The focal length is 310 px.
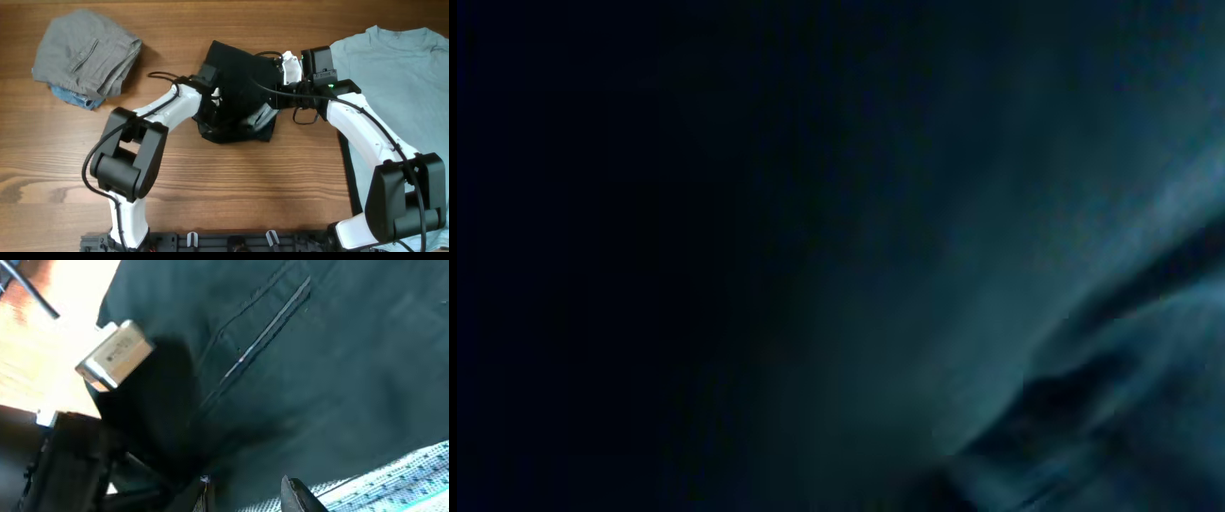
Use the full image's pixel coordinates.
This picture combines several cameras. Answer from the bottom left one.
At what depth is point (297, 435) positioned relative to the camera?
0.194m

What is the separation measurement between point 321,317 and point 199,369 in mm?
101

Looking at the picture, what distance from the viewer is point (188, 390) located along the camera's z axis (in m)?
0.247

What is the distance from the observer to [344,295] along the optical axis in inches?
7.29

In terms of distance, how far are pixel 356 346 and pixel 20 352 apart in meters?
0.401

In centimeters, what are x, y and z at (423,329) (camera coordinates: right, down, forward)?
(11.0, -3.1, 16.0)

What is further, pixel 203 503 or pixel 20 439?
pixel 20 439

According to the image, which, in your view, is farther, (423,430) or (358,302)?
(358,302)

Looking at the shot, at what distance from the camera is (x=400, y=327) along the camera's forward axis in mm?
167

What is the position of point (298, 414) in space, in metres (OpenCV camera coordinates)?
(0.048, 0.018, 0.195)

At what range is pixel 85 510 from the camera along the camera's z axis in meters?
0.161

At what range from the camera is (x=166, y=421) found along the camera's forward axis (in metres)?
0.257

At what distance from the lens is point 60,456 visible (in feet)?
0.519

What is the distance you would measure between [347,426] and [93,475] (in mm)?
143

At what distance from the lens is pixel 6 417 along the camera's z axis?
0.167 metres

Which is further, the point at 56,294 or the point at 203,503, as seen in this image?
the point at 56,294

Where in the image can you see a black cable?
(20, 279)

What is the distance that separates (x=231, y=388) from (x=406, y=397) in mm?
113
